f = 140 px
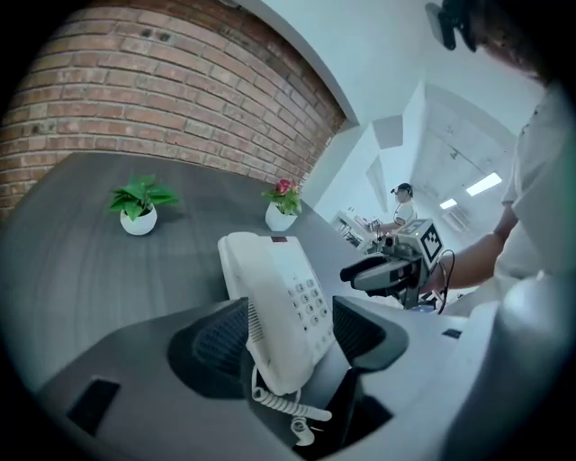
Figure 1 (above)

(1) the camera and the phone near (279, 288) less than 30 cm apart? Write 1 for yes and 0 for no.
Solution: 1
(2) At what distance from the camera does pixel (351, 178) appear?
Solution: That's 98.5 cm.
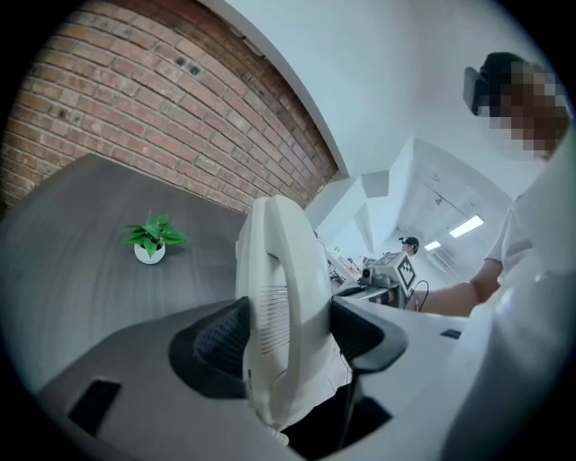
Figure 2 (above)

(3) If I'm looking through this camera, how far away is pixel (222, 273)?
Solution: Close to 33.6 cm.
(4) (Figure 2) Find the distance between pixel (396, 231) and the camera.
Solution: I'd say 450.2 cm.
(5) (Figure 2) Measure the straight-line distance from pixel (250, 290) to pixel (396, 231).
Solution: ~614.1 cm
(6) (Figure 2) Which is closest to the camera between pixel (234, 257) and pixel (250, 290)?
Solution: Pixel (250, 290).
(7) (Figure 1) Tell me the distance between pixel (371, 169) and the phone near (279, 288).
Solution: About 191.4 cm apart.
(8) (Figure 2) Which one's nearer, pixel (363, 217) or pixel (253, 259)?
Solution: Pixel (253, 259) sits closer.
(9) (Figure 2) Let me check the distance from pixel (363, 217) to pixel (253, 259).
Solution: That's roughly 199.1 cm.
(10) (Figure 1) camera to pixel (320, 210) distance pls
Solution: The depth is 103.3 cm.
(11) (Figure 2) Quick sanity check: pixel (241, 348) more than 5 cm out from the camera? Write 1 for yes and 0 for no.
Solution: 1
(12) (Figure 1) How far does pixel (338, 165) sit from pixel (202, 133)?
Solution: About 80.8 cm.
